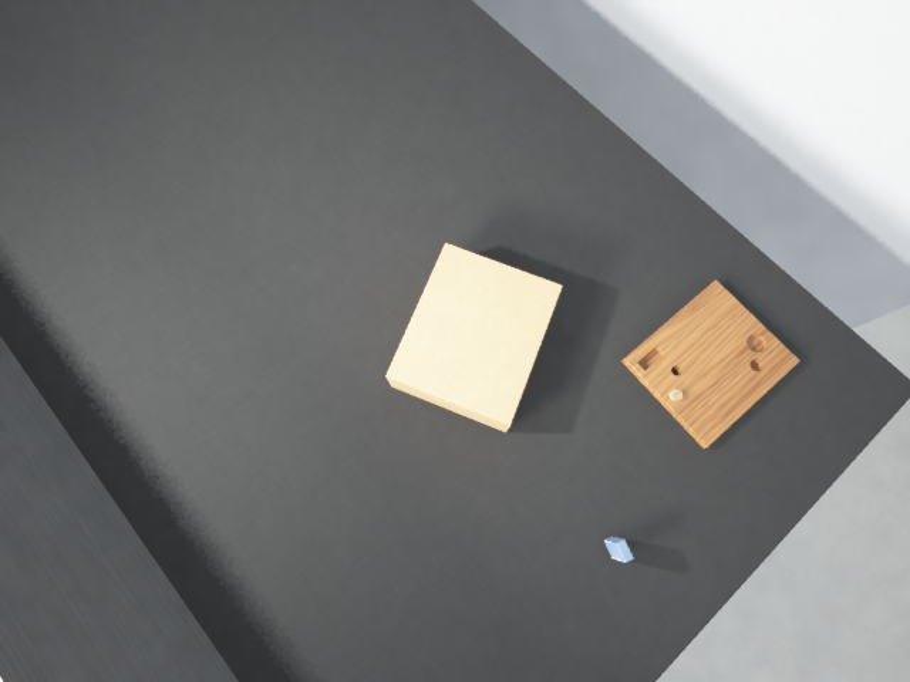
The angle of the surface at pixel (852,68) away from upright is 0 deg.
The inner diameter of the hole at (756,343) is 1 inch.
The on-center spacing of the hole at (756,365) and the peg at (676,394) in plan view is 5 inches.
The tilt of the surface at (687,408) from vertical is 90 deg.
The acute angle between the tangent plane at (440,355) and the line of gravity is 90 deg.
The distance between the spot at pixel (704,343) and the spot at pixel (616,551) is 11 inches.
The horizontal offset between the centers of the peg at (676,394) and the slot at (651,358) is 2 inches.
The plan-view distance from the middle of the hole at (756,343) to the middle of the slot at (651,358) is 5 inches.
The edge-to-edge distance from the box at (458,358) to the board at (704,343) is 4 inches.
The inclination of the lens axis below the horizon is 74 deg.
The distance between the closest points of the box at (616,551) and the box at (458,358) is 7 inches.
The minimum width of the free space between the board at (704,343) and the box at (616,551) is 6 inches.
